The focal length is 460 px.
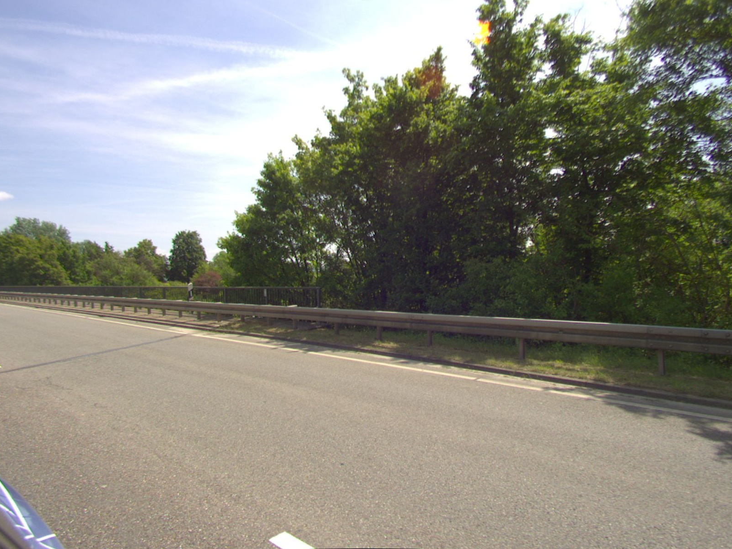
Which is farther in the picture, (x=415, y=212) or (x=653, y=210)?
(x=415, y=212)

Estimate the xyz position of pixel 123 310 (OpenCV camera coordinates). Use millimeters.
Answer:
(-9907, 1436, 18745)

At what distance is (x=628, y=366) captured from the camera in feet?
27.5

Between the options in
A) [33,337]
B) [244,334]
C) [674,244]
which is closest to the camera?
[674,244]

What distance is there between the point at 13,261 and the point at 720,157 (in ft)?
218

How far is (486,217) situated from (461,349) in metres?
3.80

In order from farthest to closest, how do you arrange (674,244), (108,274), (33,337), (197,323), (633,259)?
1. (108,274)
2. (197,323)
3. (33,337)
4. (674,244)
5. (633,259)

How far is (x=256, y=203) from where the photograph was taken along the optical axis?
19154mm

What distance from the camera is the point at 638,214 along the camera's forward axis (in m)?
9.80

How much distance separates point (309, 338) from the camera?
39.2 feet

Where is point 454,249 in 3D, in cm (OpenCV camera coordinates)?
(271, -76, 1393)

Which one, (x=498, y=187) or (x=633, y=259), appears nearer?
(x=633, y=259)

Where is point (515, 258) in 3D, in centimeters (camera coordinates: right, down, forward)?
(387, -41, 1177)

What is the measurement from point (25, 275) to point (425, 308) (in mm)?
53344

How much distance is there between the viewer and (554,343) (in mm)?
7018

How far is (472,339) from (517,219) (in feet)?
13.7

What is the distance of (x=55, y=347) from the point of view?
11.9 meters

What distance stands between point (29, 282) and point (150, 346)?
161 ft

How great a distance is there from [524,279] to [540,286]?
1320 millimetres

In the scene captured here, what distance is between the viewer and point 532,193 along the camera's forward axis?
35.1 ft

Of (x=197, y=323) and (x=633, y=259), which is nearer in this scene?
(x=633, y=259)

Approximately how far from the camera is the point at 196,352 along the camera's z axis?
10.7 meters

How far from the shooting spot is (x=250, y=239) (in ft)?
57.1
